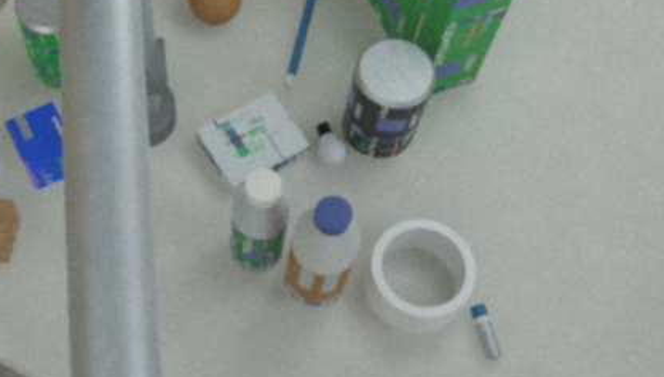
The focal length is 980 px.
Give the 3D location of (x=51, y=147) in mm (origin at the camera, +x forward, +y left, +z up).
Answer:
(956, 278, 41)

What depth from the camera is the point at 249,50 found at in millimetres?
1030

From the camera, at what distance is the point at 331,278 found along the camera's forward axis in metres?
0.837

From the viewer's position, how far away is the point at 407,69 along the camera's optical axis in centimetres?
90.9

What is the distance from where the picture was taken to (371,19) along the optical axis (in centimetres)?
106.2

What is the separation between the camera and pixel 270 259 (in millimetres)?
902

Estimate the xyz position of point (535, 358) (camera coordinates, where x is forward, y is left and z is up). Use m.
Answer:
(0.923, -0.183, -0.154)

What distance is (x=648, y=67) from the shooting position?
1.072 meters

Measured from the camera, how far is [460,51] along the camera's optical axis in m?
0.966

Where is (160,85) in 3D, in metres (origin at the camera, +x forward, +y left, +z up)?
(0.878, 0.155, 0.093)

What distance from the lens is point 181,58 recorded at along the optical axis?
1017mm

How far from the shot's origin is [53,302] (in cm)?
89.1
